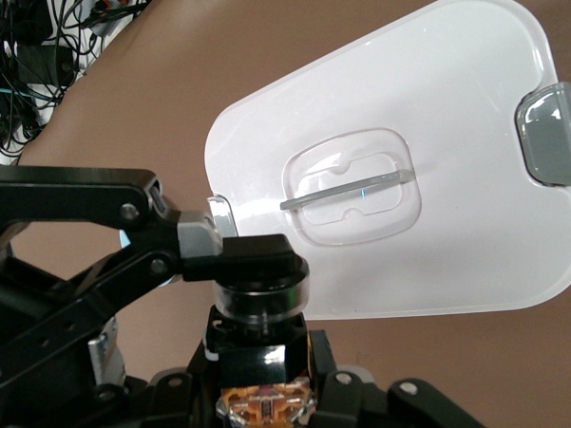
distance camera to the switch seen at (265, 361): 123 millimetres.
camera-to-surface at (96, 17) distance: 688 millimetres.
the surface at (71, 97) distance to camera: 838 millimetres.
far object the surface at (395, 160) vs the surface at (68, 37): The surface at (68, 37).
